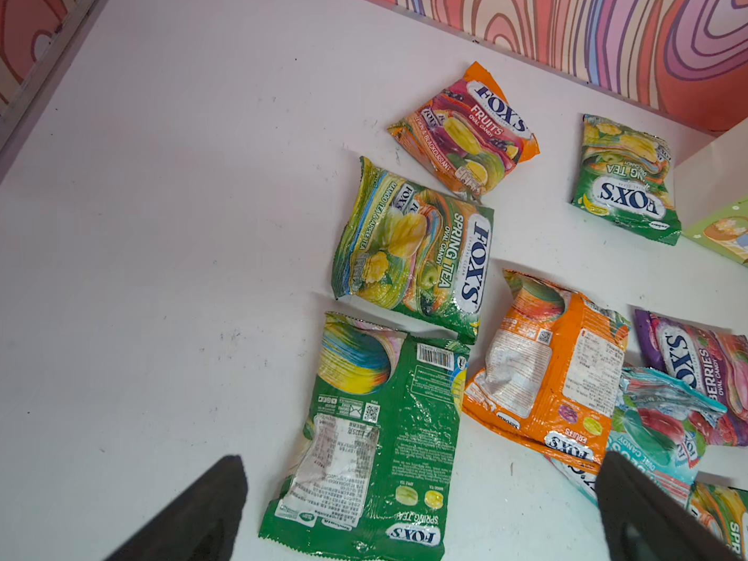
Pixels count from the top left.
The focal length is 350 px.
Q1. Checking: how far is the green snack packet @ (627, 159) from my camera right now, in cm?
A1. 44.0 cm.

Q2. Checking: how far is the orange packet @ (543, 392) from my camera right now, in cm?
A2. 30.6 cm.

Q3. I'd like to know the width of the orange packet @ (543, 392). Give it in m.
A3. 0.118 m.

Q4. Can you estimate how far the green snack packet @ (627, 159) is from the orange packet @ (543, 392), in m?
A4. 0.307 m.

